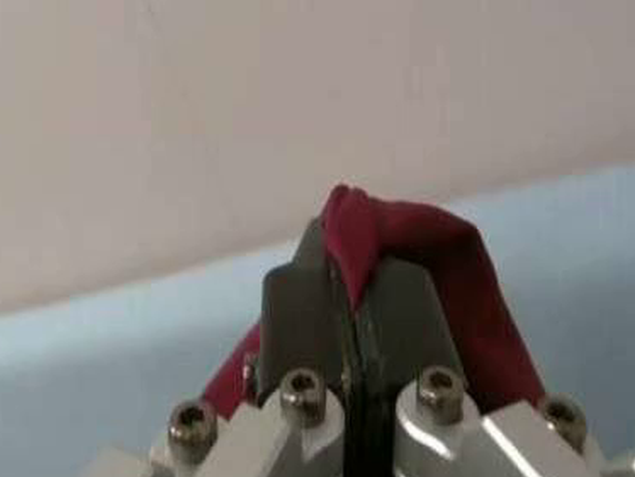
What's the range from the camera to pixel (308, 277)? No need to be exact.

about 12 centimetres

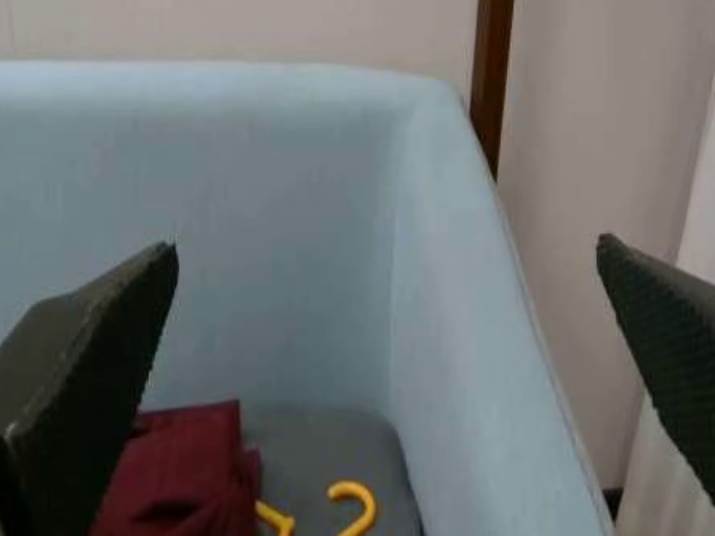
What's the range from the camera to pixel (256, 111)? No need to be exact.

about 70 centimetres

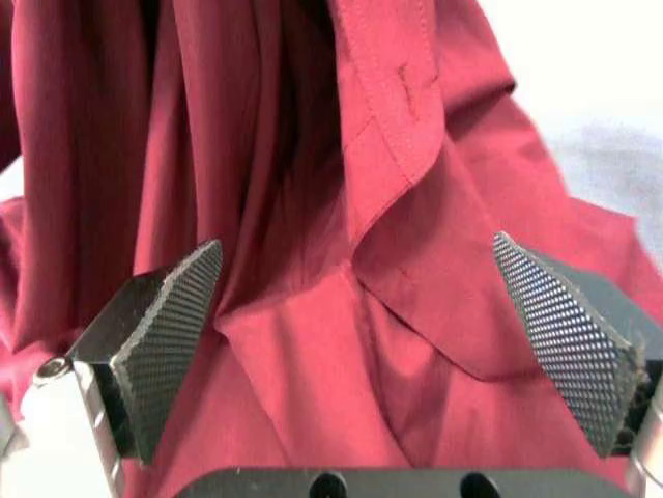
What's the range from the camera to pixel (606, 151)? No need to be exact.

about 24 centimetres

